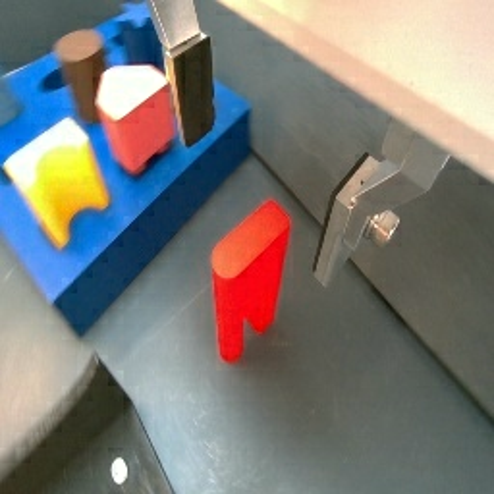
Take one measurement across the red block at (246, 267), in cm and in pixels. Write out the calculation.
True size ≈ 10.4 cm
Endpoints: (230, 361), (257, 209)
Size in the image = √((257 − 230)² + (361 − 209)²) = 154 px
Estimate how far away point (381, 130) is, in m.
0.27
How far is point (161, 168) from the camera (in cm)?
27.1
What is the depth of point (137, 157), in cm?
25.2
